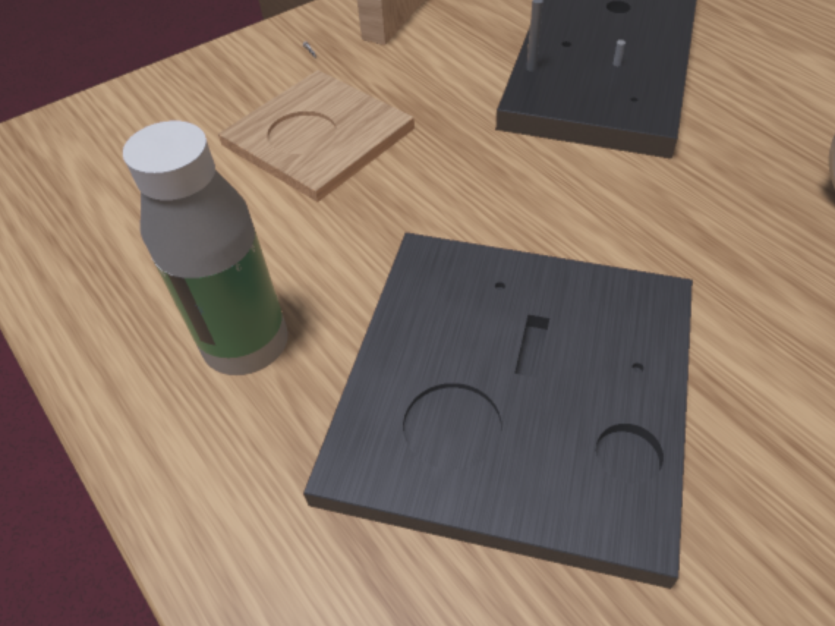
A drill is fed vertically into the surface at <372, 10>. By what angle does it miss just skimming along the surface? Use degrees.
roughly 0 deg
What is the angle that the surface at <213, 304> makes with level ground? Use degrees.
roughly 90 deg
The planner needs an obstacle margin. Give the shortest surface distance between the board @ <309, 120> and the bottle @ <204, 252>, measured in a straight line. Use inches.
roughly 3 in
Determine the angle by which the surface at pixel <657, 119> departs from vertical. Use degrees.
roughly 90 deg
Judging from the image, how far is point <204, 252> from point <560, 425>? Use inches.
roughly 7 in
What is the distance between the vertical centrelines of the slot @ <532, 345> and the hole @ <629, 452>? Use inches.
roughly 3 in
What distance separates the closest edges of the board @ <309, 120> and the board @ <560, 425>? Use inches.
roughly 3 in
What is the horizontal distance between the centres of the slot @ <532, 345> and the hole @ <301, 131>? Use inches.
roughly 9 in
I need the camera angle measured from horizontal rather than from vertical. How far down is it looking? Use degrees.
roughly 51 deg
